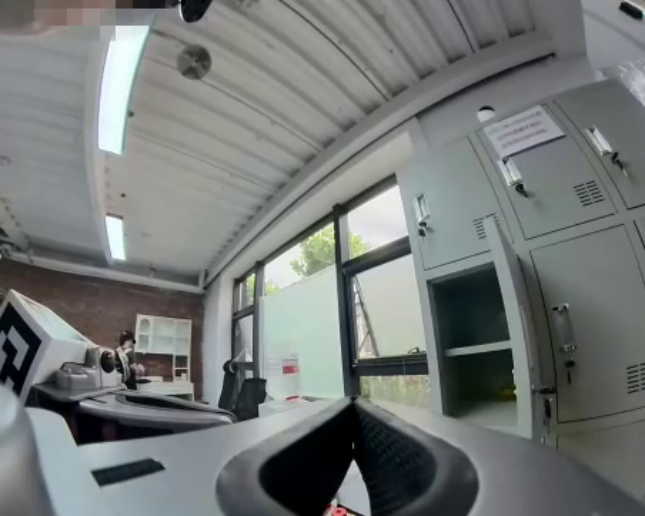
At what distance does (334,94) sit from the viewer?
1460mm

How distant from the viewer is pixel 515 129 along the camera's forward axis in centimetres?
46.3

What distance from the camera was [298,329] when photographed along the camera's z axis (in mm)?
2200

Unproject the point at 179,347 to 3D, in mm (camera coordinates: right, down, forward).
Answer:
(-2640, 1501, 3408)

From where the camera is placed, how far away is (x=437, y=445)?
46 millimetres

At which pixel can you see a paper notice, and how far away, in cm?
(522, 133), 44.3 cm

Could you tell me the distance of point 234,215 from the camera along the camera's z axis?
2711mm

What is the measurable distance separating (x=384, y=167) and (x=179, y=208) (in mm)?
2372

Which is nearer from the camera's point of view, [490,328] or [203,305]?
[490,328]

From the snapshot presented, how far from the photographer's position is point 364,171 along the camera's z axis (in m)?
1.751

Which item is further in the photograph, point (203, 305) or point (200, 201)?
point (203, 305)

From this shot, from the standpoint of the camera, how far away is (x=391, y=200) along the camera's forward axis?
1756 millimetres

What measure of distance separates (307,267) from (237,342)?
1.982 m

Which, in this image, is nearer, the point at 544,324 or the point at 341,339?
the point at 544,324

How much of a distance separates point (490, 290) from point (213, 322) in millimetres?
3875

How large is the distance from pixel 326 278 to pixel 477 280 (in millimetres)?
1551

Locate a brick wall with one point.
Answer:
(57, 297)

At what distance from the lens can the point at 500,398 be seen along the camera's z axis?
489 mm

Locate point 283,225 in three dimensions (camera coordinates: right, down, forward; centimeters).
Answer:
(-43.7, -35.8, 242.4)
